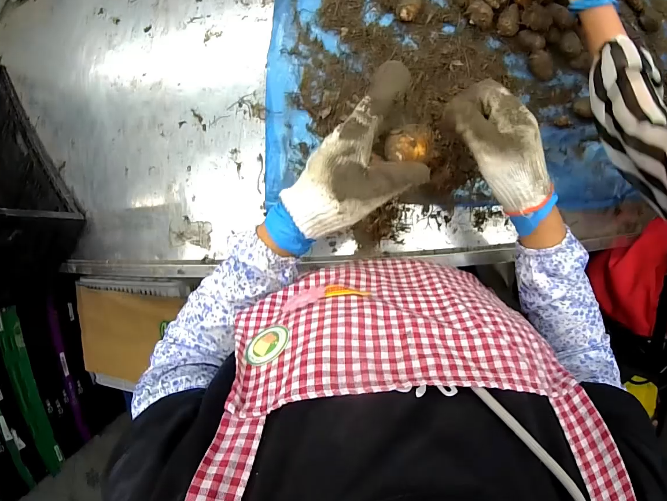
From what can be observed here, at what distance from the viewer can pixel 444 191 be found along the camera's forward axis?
45.5 cm

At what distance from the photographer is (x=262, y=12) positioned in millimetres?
467

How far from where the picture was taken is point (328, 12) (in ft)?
1.47

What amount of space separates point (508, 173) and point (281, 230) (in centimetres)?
20.1

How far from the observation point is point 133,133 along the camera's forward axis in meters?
0.52

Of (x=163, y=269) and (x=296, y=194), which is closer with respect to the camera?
(x=296, y=194)

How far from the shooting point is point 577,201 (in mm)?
453

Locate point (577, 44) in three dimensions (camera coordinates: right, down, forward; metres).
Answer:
(0.373, -0.307, 0.383)

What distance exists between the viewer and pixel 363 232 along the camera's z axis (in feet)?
1.60

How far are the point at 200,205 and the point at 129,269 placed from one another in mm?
169

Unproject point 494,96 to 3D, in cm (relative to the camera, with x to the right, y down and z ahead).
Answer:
(13.5, -12.7, 25.8)

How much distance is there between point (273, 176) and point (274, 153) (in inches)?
1.31

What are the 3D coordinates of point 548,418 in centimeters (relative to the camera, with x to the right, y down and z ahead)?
(13.1, 11.1, 17.6)

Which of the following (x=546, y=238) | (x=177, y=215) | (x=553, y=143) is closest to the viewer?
(x=546, y=238)

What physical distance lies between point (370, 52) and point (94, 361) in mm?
1037

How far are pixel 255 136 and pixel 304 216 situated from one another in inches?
9.94

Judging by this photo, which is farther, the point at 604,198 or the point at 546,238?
the point at 604,198

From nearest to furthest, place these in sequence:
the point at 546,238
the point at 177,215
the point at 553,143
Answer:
the point at 546,238 → the point at 553,143 → the point at 177,215

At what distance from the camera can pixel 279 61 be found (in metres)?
0.47

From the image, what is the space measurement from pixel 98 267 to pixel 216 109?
13.44 inches

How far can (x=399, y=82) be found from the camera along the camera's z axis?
0.27 metres

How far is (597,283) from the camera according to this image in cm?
49.8
